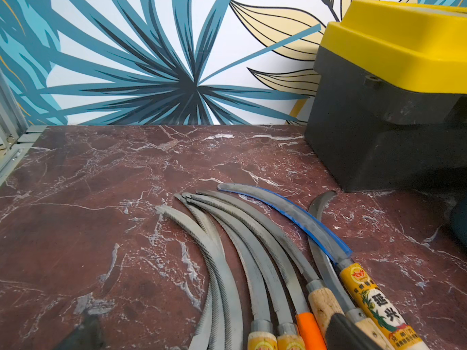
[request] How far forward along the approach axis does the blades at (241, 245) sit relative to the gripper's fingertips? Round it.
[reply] 12 cm forward.
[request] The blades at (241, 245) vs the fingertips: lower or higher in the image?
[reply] The blades at (241, 245) is higher in the image.
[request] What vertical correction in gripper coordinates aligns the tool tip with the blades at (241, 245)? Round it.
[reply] Shift 6 cm down.
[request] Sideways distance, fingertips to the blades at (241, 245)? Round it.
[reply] Something like 3 cm right.
